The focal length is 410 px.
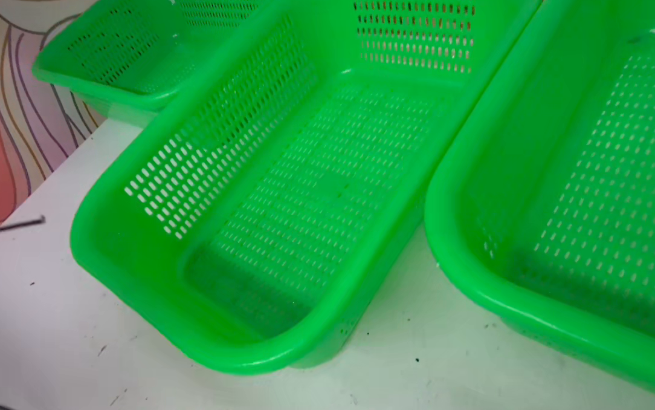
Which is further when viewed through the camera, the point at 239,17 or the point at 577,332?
the point at 239,17

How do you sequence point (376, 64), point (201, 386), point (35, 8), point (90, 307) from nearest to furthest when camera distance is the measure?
point (201, 386), point (90, 307), point (376, 64), point (35, 8)

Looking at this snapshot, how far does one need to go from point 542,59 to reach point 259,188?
26.9 cm

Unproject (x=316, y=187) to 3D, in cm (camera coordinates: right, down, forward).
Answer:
(-1.1, -1.4, 40.4)

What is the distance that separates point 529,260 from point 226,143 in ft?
0.979

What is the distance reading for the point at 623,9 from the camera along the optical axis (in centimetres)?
37.7

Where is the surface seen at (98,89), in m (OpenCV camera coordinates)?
(-0.258, -0.118, 0.479)

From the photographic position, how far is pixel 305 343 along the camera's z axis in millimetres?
199

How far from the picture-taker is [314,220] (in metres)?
0.377

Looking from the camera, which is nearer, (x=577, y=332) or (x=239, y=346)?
(x=577, y=332)

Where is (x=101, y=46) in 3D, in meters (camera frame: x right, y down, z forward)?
(-0.352, -0.225, 0.670)

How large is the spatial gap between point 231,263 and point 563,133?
0.990 feet

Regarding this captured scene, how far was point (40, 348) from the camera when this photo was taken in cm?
39.2

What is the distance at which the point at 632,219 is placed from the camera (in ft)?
0.935

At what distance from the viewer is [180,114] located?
15.31 inches

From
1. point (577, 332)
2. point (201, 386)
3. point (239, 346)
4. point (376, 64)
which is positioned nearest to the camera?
point (577, 332)

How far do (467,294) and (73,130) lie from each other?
27.49 inches

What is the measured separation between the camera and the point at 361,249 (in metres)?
0.223

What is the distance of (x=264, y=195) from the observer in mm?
421

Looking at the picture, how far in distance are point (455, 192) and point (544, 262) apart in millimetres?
106

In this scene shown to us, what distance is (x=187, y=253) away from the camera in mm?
397

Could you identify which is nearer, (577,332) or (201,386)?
(577,332)

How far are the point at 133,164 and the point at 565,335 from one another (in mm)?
346
